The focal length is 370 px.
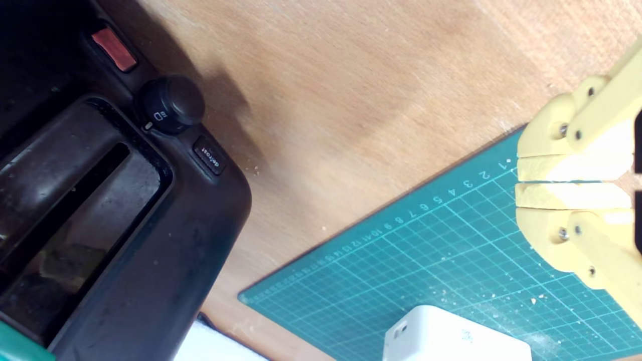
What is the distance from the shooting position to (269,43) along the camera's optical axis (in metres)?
0.27

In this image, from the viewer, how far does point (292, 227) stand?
0.40 metres

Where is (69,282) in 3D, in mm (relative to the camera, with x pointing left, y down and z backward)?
(123, 48, -191)

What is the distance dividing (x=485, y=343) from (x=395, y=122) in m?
0.28

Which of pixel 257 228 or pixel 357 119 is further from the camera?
pixel 257 228

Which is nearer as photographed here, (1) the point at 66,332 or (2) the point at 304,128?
(1) the point at 66,332

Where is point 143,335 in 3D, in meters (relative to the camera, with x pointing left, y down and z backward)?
(0.098, 0.085, -0.218)

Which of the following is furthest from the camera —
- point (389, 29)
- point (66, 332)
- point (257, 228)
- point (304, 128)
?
point (257, 228)

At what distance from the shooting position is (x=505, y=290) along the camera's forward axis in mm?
369

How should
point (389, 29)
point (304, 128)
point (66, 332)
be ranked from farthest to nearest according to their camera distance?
point (304, 128)
point (389, 29)
point (66, 332)

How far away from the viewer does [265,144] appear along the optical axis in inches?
13.03

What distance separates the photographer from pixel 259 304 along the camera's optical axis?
1.756ft

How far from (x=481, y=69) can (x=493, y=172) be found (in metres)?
0.08

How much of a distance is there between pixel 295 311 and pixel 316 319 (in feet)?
0.10

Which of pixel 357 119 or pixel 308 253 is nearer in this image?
pixel 357 119

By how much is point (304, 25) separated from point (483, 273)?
28.1 centimetres

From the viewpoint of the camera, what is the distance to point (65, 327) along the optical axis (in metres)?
0.18

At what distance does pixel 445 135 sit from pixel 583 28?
0.10m

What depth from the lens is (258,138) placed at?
0.33 meters

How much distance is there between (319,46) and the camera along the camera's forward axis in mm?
256

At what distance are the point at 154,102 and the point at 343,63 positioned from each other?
0.13 meters

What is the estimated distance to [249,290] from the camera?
51.8 centimetres

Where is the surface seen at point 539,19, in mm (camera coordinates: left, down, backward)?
(-130, -97, -210)
